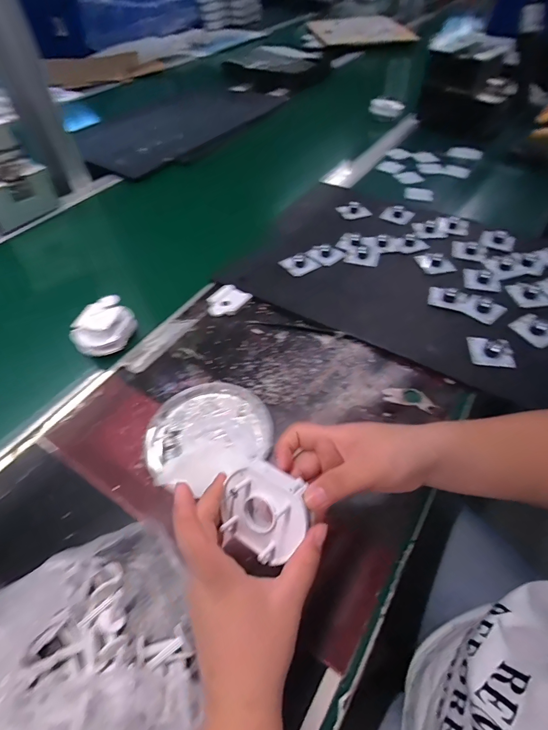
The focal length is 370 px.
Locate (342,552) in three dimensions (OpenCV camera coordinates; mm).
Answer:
(62, 169, 330)

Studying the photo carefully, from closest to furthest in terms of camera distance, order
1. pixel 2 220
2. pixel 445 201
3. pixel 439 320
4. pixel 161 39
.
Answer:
1. pixel 439 320
2. pixel 2 220
3. pixel 445 201
4. pixel 161 39

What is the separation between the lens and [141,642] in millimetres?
278

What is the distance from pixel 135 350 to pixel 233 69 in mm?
1365

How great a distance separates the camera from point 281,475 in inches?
10.56

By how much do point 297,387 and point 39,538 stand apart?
297 millimetres

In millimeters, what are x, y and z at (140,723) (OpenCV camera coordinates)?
(-89, 239, 244)

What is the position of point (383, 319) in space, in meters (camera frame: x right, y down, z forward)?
(0.142, -0.059, 0.475)

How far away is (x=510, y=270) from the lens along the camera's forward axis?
1.750 feet

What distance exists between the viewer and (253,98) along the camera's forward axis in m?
1.10

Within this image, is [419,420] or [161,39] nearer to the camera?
[419,420]

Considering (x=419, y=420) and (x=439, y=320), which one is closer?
(x=419, y=420)

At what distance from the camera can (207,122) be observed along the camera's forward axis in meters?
0.99

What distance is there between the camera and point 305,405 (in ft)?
1.38

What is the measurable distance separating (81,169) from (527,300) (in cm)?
85.6

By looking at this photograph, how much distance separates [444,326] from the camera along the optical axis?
0.47 metres

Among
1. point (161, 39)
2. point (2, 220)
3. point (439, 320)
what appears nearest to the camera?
point (439, 320)

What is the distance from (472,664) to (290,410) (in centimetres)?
25.5

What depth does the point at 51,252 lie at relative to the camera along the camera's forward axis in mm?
784

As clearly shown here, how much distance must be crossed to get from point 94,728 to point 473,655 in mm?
259

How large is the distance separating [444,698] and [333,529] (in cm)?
13.7

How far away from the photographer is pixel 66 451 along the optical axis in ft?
1.28

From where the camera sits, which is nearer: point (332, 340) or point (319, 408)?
point (319, 408)
